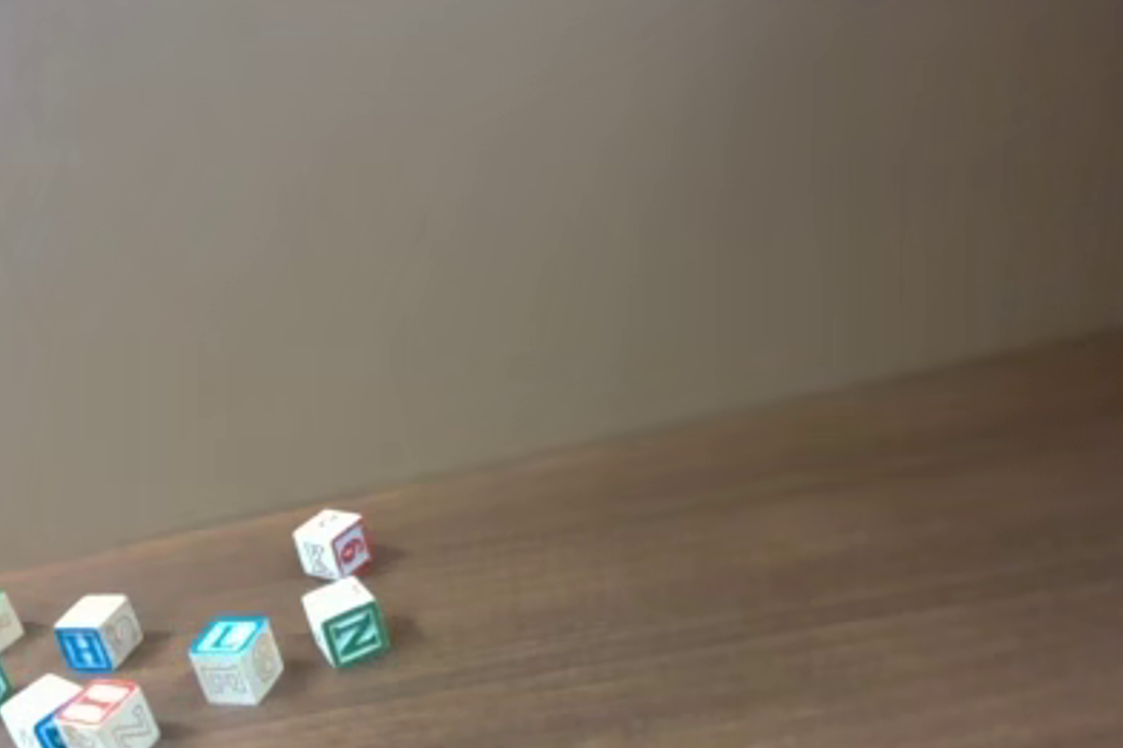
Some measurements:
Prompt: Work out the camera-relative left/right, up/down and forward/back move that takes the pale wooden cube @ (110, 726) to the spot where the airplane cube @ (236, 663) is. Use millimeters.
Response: right: 51, up: 24, forward: 24

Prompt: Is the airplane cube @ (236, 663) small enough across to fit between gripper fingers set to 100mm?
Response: yes

